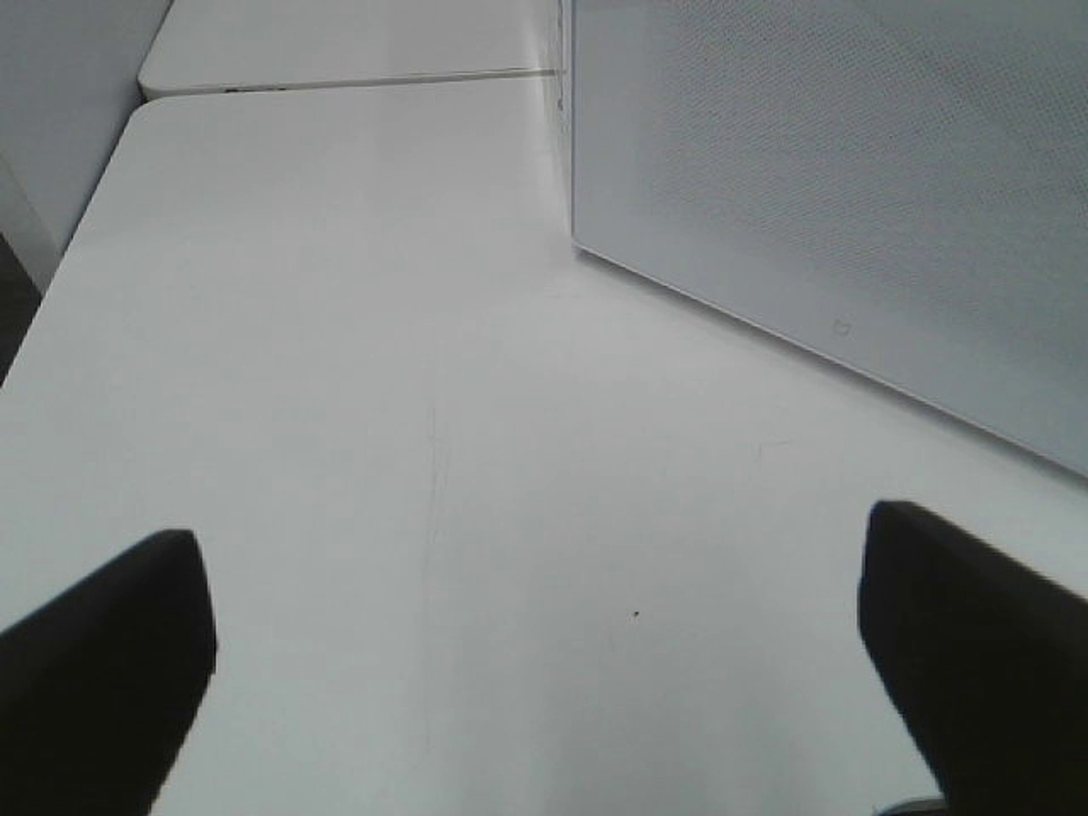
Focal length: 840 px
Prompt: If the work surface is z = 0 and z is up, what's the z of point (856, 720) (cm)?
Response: 0.0

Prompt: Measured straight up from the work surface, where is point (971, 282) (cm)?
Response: 10.1

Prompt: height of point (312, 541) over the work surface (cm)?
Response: 0.0

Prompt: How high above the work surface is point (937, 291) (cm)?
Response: 9.0

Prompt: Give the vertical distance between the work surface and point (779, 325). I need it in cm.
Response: 2.6

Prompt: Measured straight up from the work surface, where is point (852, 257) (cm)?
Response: 9.2

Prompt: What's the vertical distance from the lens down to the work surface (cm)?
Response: 36.3

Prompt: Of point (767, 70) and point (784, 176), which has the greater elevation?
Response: point (767, 70)

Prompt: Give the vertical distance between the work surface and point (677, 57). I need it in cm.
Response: 16.8

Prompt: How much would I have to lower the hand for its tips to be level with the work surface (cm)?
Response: 25.2

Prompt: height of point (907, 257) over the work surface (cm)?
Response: 10.3

